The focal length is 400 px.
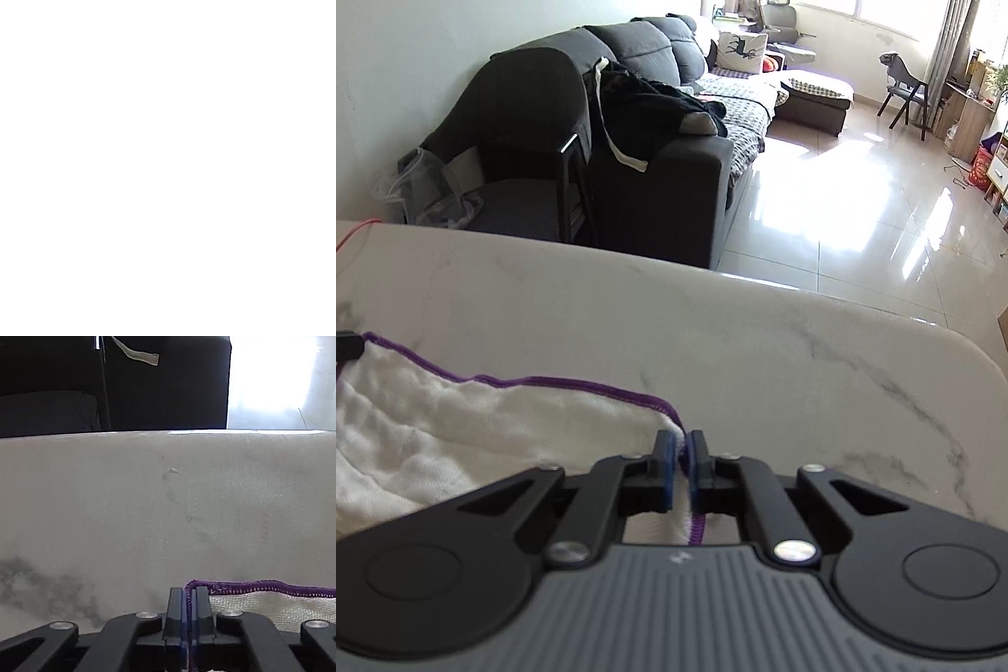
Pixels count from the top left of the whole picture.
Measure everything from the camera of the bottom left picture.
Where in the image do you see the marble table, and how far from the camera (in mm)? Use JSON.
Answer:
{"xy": [199, 498], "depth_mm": 252}

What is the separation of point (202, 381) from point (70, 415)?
1.150ft

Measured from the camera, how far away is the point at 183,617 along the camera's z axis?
11.6cm

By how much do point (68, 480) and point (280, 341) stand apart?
7.550 feet

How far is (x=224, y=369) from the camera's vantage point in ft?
3.19

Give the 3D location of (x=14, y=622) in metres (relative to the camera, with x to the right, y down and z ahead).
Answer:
(-0.083, 0.063, 0.193)

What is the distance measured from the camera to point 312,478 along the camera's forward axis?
0.26 m

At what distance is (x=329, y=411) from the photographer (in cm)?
166.2

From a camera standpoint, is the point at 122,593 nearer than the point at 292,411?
Yes

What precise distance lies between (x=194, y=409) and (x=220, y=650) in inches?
38.51

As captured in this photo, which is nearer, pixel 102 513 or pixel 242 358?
pixel 102 513

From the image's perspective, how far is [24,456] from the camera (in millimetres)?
290

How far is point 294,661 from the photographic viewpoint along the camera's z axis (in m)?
0.07

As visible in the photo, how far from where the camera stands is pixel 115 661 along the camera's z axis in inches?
3.08

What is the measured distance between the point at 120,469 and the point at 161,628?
180 millimetres

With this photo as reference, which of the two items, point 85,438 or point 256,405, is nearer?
point 85,438

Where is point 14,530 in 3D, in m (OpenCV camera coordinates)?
(-0.099, 0.017, 0.239)

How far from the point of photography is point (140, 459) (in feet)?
0.92
